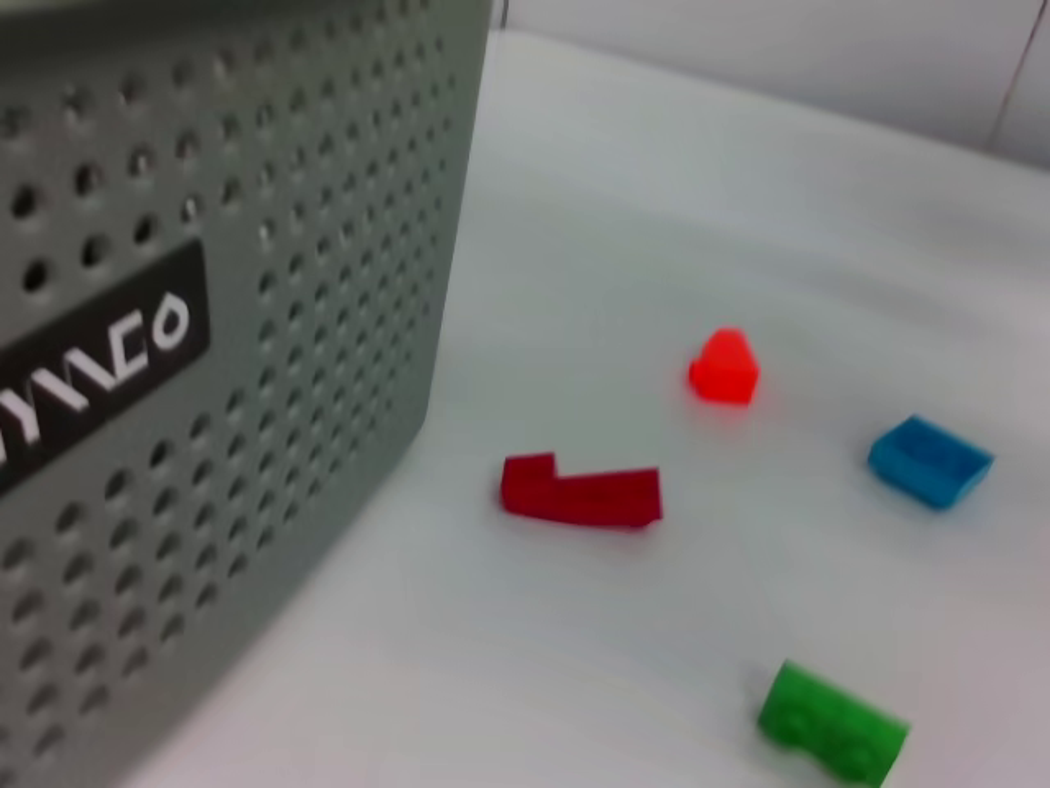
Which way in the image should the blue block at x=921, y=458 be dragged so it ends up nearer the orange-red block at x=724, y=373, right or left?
Left.
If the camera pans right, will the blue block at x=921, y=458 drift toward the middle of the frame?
Yes.
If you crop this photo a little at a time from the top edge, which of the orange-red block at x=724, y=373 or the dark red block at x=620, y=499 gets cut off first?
The orange-red block.
